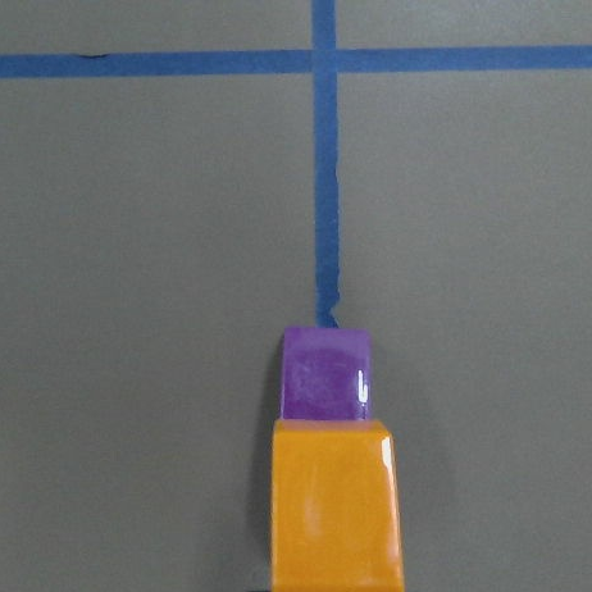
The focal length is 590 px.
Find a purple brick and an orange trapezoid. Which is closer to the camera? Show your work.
Purple brick: pixel (326, 374), depth ≈ 19.9 cm
Orange trapezoid: pixel (336, 514), depth ≈ 14.7 cm
Comparison: 14.7 < 19.9
Closer to the camera: orange trapezoid
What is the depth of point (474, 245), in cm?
23.5
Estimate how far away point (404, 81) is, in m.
0.240
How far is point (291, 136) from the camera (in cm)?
23.8
